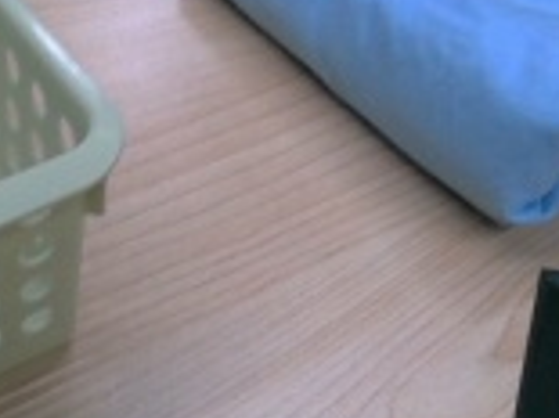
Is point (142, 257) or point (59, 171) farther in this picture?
point (142, 257)

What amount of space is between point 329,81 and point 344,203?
54 mm

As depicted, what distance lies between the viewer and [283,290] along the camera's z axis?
25.2 centimetres

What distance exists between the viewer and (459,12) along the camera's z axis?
0.280 m

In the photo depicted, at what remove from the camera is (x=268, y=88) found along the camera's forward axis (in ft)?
1.048

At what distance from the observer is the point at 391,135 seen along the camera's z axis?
0.967 ft

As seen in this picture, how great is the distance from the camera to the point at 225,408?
22.0cm

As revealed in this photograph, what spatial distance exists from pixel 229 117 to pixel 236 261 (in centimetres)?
7.0

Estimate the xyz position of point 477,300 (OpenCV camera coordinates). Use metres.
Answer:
(0.061, 0.030, 0.266)

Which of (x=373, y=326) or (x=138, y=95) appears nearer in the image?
(x=373, y=326)

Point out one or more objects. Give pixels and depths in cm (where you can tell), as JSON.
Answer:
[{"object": "basket", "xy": [63, 117], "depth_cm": 17.9}, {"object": "cloth", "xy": [531, 9]}]

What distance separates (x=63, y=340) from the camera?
217 millimetres

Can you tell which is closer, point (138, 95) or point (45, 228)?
point (45, 228)

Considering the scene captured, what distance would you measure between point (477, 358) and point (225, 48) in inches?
6.30

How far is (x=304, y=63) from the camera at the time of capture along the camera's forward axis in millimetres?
321

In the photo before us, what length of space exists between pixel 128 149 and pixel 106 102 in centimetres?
11.2

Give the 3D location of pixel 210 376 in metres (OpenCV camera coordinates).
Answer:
(-0.020, 0.048, 0.225)

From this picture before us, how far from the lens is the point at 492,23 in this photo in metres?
0.275
